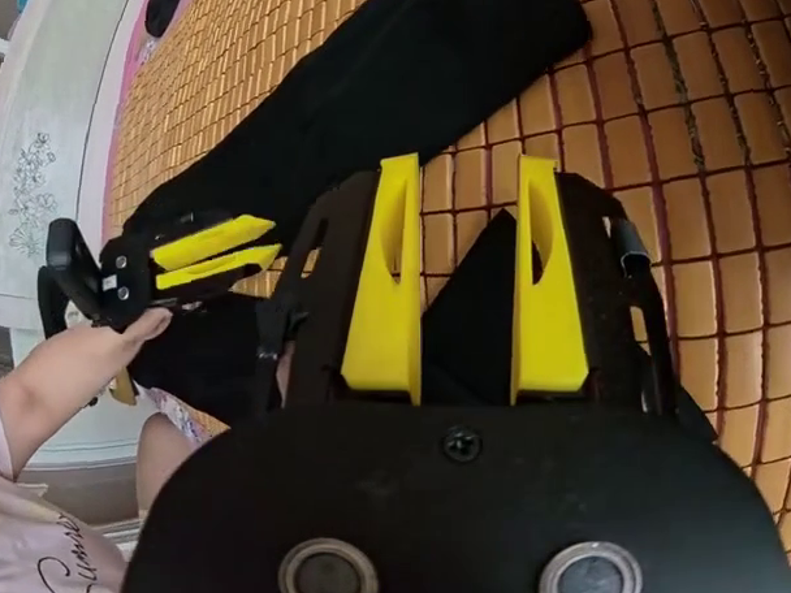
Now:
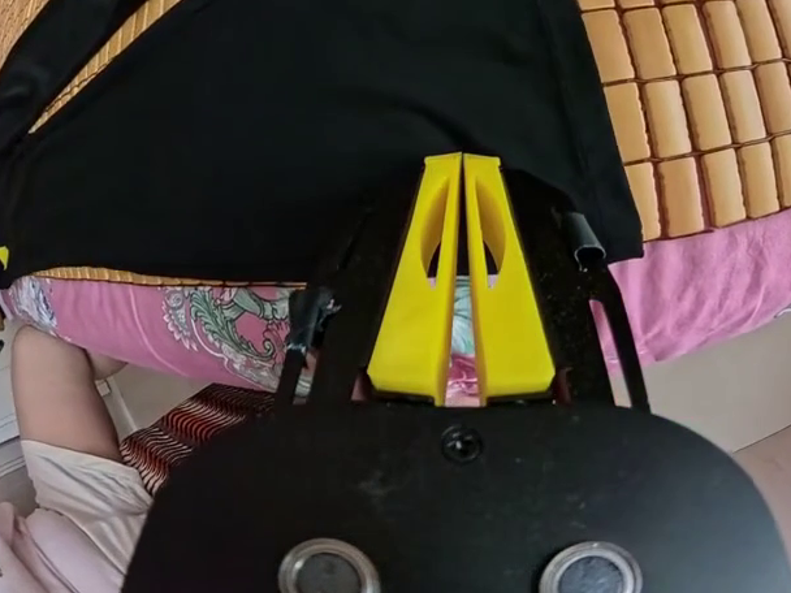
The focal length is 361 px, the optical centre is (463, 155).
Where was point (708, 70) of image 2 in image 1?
out of view
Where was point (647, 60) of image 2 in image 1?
out of view
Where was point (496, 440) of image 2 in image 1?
on the gripper
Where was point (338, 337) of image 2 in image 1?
on the gripper
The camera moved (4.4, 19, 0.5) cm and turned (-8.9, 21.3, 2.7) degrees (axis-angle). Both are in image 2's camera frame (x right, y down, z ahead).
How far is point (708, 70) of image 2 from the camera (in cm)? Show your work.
Same point in image 1: out of view, so can't triangulate
Depth ≈ 15.1 cm
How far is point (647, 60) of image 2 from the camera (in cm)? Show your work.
Same point in image 1: out of view, so can't triangulate
Depth ≈ 15.6 cm
